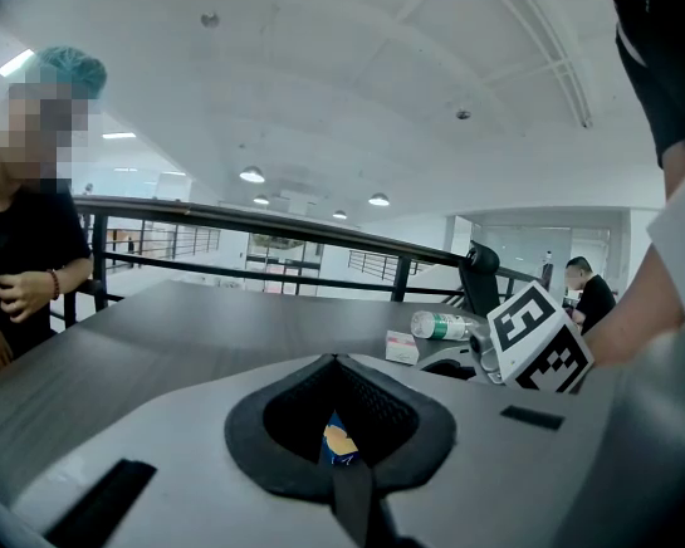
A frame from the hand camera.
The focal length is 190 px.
the surface at (x=499, y=190) vs the surface at (x=175, y=289) farther: The surface at (x=499, y=190).
the surface at (x=323, y=155) camera range: 435cm.
the surface at (x=401, y=104) z-depth: 260cm.
the surface at (x=275, y=348) camera depth: 30cm.
greater camera distance (the surface at (x=409, y=97), the surface at (x=448, y=238)): The surface at (x=448, y=238).
Distance (the surface at (x=409, y=97), the surface at (x=499, y=190)): 246cm.
the surface at (x=323, y=155) distance from the surface at (x=401, y=104): 234cm.
